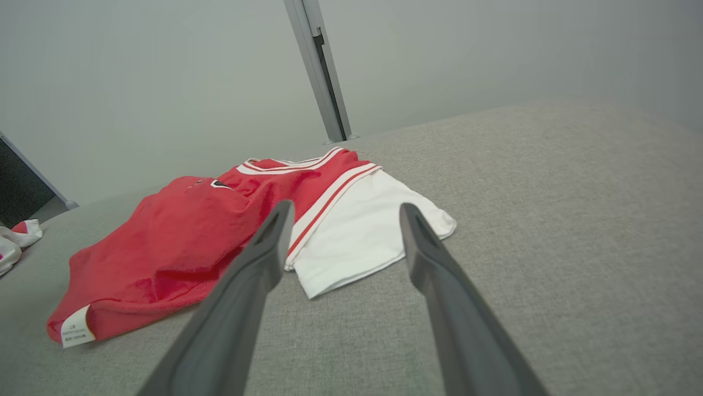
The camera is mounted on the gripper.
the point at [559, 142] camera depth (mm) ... 279
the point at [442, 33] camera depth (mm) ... 558
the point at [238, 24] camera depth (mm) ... 573
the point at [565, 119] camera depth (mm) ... 315
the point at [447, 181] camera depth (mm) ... 266
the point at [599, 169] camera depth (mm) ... 234
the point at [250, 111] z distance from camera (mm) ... 685
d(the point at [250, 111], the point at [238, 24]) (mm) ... 192
